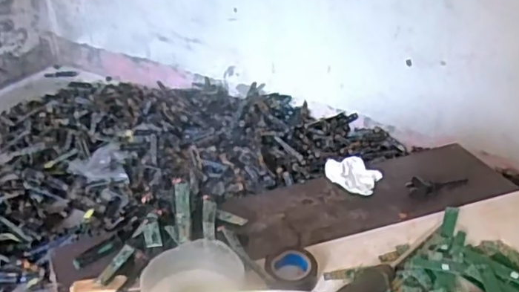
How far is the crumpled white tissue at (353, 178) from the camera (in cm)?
71.5
